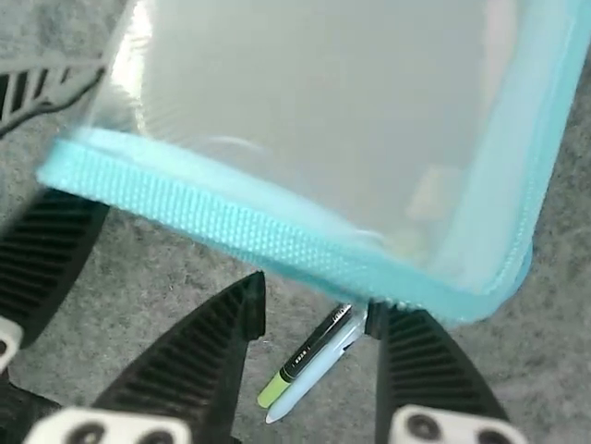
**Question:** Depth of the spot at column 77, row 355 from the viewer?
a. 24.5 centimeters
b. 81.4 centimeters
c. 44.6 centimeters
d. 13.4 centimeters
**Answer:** a

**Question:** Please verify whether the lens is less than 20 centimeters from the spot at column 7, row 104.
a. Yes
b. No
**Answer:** a

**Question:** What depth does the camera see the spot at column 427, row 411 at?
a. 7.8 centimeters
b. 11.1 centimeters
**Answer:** a

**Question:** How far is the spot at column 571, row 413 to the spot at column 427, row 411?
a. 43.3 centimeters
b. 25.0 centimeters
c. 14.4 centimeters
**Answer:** b

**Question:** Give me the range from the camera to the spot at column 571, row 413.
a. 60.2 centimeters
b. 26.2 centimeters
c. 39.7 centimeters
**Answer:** b

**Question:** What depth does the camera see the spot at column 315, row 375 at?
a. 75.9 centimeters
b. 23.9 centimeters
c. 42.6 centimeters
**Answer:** b

